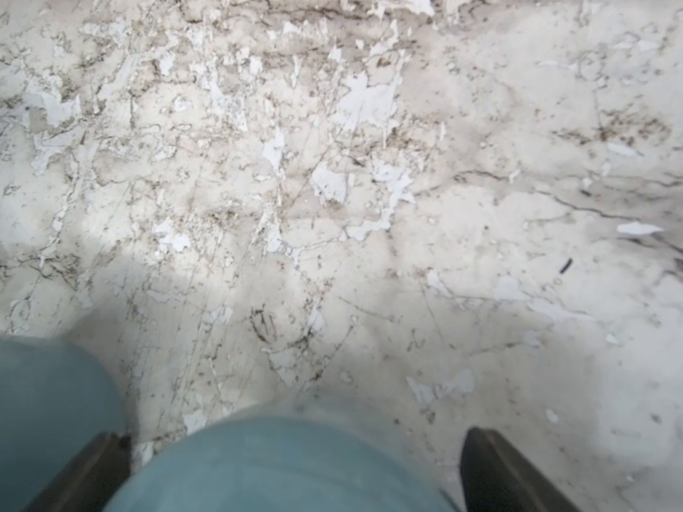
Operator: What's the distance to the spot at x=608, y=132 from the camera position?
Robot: 16 centimeters
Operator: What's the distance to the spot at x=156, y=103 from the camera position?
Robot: 18 centimeters
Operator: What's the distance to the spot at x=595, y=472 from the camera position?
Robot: 14 centimeters
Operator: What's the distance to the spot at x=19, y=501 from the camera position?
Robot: 9 centimeters
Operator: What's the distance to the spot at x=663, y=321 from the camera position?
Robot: 14 centimeters
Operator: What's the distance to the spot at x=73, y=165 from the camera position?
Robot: 17 centimeters
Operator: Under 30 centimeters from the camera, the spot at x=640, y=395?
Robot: Yes
